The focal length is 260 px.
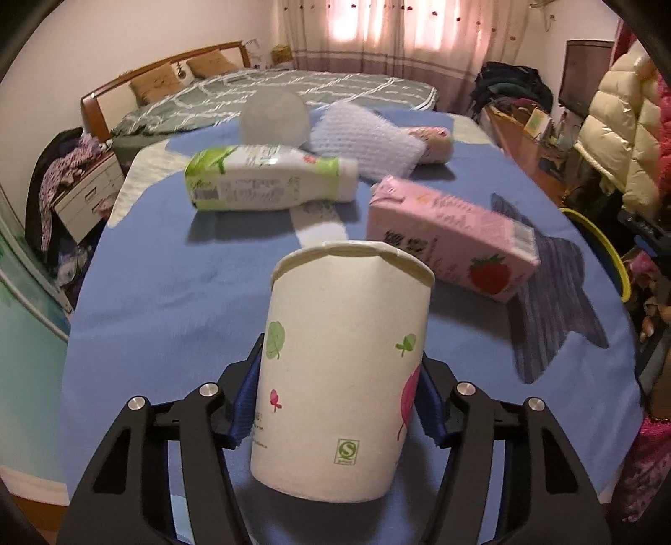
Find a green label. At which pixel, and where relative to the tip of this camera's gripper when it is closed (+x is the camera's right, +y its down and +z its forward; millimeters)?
[268, 178], offset (-52, -114, 63)

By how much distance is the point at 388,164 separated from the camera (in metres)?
0.24

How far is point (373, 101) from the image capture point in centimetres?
110.0

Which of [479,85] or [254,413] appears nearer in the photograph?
[254,413]

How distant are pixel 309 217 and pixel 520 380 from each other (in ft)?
0.70

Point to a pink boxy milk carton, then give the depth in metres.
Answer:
(451, 241), 0.151 metres

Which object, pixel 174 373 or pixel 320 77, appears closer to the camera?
pixel 174 373

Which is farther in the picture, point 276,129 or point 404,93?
point 404,93

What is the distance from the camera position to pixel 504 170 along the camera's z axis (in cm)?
30.5

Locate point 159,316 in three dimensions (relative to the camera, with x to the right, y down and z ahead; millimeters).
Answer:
(-128, 29, 158)

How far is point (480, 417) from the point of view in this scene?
0.06 metres

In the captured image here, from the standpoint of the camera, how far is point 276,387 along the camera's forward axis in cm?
7.3

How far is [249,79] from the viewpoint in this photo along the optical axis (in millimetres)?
1787

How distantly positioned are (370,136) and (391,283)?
22.9 cm

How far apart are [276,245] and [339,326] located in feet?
0.46

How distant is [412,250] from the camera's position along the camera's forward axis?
0.562ft

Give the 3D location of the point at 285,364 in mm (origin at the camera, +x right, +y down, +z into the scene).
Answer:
(-15, 27, 75)

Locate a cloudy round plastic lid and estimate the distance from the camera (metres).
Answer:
(275,115), 0.261 metres

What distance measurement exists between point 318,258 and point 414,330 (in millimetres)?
40

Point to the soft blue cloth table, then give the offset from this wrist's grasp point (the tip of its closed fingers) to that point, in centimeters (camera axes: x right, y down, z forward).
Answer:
(167, 293), offset (-12.8, -2.1, 3.9)

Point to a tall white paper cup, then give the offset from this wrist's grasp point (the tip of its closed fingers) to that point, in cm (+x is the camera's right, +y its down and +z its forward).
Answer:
[342, 369], offset (0.3, -0.8, -6.1)

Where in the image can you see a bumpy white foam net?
[362,144]

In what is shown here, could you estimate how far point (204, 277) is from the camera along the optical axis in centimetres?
18.0
